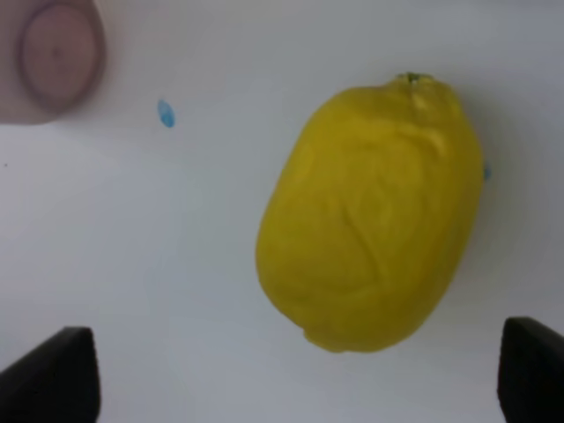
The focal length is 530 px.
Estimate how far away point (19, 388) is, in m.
0.090
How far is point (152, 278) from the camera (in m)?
0.229
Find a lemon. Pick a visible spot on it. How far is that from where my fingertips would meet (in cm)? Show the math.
Where the fingertips would meet: pixel (302, 351), depth ≈ 12.0 cm
Lemon: pixel (370, 212), depth ≈ 14.6 cm
Forward = object depth − fingertip depth = 14.6 − 12.0 = 2.6 cm
Right of the fingertips ≈ 2.0 cm
Down from the fingertips ≈ -3.1 cm
Total distance = √(forward² + right² + down²) = √(2.6² + 2.0² + (-3.1)²) = 4.5 cm
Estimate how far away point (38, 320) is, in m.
0.247
